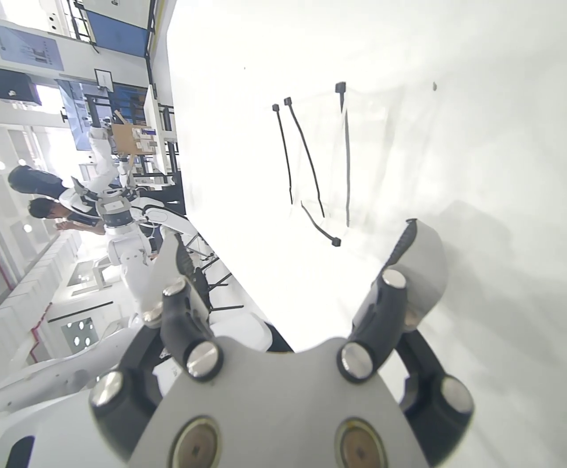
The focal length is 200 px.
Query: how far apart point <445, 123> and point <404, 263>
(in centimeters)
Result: Around 7.6 cm, point to point.
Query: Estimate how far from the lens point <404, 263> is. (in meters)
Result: Looks like 0.084 m.
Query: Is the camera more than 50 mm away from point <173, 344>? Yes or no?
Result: Yes.
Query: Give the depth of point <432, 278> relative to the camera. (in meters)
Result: 0.080 m.
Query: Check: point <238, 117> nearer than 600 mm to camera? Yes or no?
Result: Yes.
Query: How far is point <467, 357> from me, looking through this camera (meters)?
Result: About 0.107 m.
